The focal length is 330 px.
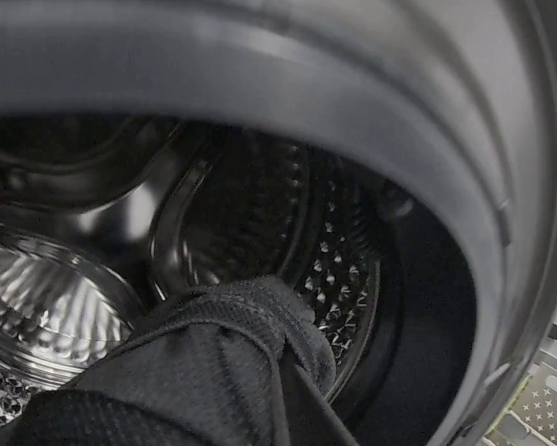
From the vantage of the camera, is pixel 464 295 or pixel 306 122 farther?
pixel 464 295

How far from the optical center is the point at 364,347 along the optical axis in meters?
0.217

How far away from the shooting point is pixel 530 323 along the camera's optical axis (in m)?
0.180

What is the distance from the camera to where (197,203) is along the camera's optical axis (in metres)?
0.356

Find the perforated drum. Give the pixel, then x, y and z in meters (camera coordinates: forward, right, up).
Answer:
(14, 288), at (0.299, -0.288, -0.083)

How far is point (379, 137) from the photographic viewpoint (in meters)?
0.066

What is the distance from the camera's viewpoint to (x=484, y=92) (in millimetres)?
91

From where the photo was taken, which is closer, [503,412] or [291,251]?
[503,412]

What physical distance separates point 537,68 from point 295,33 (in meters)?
0.106

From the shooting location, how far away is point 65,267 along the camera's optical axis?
0.320m

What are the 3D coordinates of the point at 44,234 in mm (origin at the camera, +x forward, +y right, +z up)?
(294, -240, -18)

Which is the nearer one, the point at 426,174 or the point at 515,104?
the point at 426,174

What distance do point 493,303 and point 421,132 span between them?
0.099 meters

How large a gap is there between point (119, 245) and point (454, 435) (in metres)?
0.341

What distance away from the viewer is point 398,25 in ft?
0.215

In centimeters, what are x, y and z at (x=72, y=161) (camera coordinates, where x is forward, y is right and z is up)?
(27.8, -19.8, 5.6)

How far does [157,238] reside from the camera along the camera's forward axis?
342 mm

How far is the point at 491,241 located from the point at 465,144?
0.141 feet
